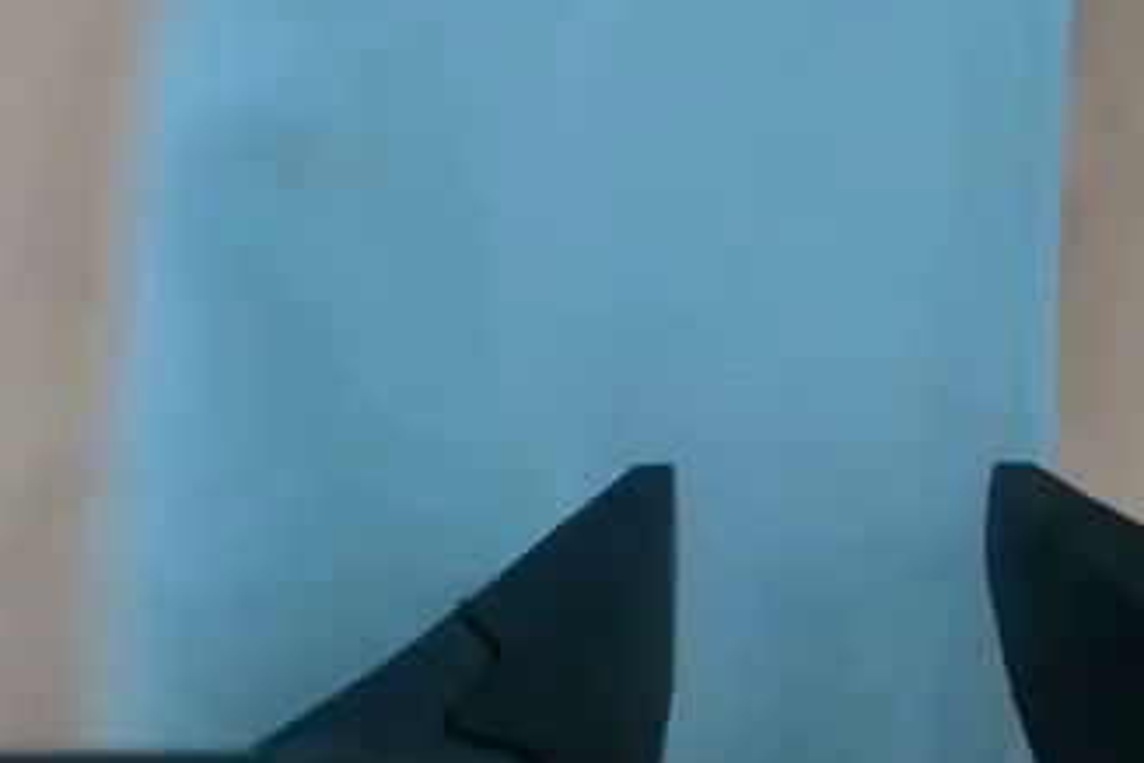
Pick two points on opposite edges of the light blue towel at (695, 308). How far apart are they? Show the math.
Real size ≈ 11.6 cm
Opposite edges: (133, 276), (1048, 329)
Size in the image = √((1048 - 133)² + (329 - 276)²) = 917 px
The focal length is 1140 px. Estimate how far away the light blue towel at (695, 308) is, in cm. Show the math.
Depth = focal length · real size / size in the image = 1140 · 11.6 / 917 = 14.4 cm
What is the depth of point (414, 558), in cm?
12.8
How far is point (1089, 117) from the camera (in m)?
0.168
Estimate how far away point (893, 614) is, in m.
0.140
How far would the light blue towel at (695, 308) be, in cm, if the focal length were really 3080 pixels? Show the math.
Depth = focal length · real size / size in the image = 3080 · 11.6 / 917 = 39.0 cm
